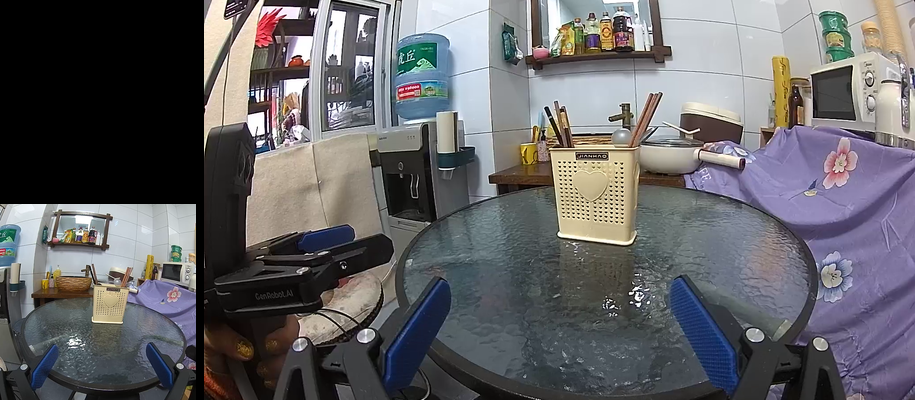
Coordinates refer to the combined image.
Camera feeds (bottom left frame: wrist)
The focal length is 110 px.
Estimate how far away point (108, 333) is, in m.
0.390
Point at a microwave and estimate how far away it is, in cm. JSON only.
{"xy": [176, 273], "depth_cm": 89.9}
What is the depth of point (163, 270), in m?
1.100
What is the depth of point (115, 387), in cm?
17.7
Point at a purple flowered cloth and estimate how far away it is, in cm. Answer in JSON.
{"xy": [182, 306], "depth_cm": 70.5}
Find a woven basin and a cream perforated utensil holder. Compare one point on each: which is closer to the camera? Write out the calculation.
Woven basin: pixel (74, 283), depth ≈ 94.0 cm
Cream perforated utensil holder: pixel (109, 305), depth ≈ 43.1 cm
Comparison: 43.1 < 94.0
Answer: cream perforated utensil holder
